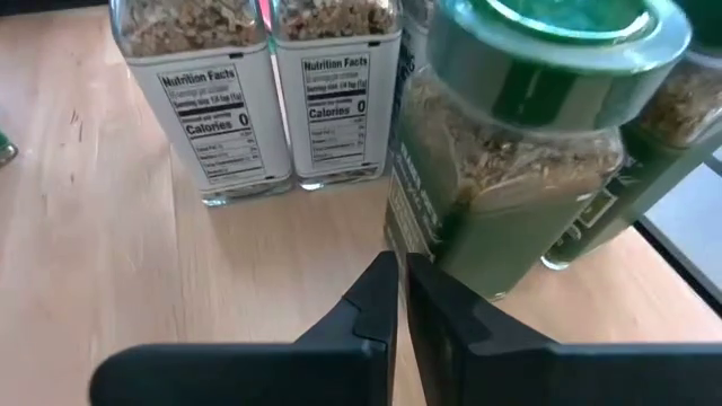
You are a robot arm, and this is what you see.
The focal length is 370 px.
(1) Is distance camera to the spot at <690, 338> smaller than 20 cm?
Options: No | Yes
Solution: Yes
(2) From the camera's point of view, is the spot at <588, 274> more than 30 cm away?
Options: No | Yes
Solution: No
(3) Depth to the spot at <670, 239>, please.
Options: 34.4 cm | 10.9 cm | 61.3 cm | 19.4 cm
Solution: 19.4 cm
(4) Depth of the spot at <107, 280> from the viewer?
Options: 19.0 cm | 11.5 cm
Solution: 19.0 cm
